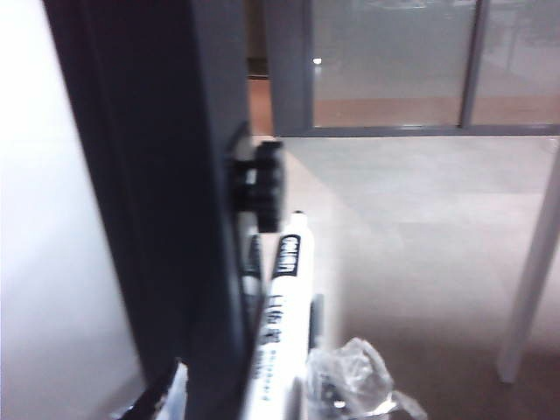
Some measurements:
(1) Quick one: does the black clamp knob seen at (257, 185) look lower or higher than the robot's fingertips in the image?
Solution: In the image, the black clamp knob seen at (257, 185) appears higher than the robot's fingertips.
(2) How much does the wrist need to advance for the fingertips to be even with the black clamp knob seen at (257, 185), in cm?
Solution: Close to 1.4 cm.
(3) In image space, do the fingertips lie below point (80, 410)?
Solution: No.
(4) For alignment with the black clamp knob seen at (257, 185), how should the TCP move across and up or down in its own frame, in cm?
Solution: It's 0.3 cm right and 4.1 cm up in the gripper's frame.
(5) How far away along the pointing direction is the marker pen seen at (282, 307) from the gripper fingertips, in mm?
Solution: 22 mm or so.
